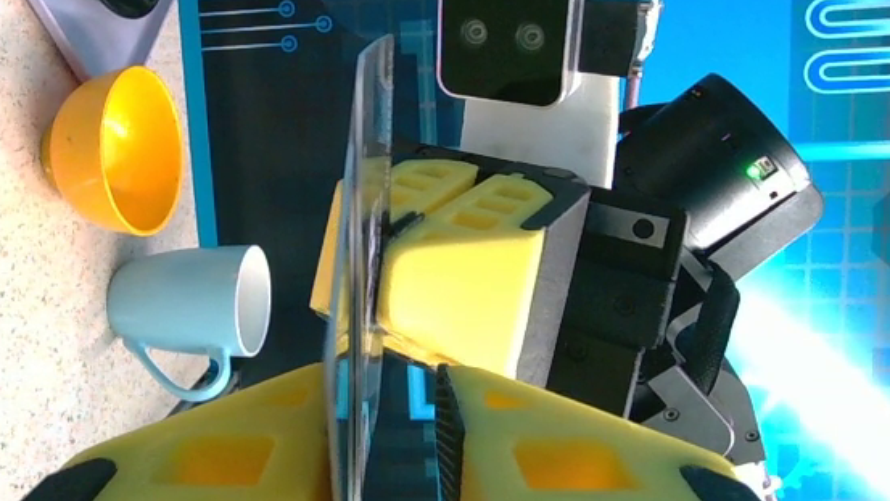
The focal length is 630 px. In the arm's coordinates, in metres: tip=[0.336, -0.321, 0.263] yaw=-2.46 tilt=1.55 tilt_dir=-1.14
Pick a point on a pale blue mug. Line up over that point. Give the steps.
Pale blue mug: pixel (189, 302)
Going straight down, the gripper lands: left of the image
Gap right in the image ~ 0.265 m
Gap up in the image ~ 0.219 m
Image right, in the arm's axes = (cos(yaw), sin(yaw)) = (cos(-2.46), sin(-2.46)) = (-0.777, -0.630)
Image up, in the arm's axes = (-sin(yaw), cos(yaw)) = (0.630, -0.777)
Move = gap right * image right + gap up * image up = 0.265 * (-0.777, -0.630) + 0.219 * (0.630, -0.777) = (-0.068, -0.337) m
New position = tip + move = (0.336, -0.321) + (-0.068, -0.337) = (0.268, -0.658) m
Length of the move = sqrt((-0.068)**2 + (-0.337)**2) = 0.344 m
Lined up before moving (within 0.02 m)? 0.344 >= 0.02, so no
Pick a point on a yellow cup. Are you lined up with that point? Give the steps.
Yellow cup: pixel (132, 137)
Going straight down, the gripper lands: left of the image
Gap right in the image ~ 0.173 m
Gap up in the image ~ 0.294 m
Image right, in the arm's axes = (cos(yaw), sin(yaw)) = (cos(-2.46), sin(-2.46)) = (-0.777, -0.630)
Image up, in the arm's axes = (-sin(yaw), cos(yaw)) = (0.630, -0.777)
Move = gap right * image right + gap up * image up = 0.173 * (-0.777, -0.630) + 0.294 * (0.630, -0.777) = (0.051, -0.337) m
New position = tip + move = (0.336, -0.321) + (0.051, -0.337) = (0.387, -0.658) m
Length of the move = sqrt(0.051**2 + (-0.337)**2) = 0.341 m
Lined up (within 0.02 m)? 0.341 >= 0.02, so no
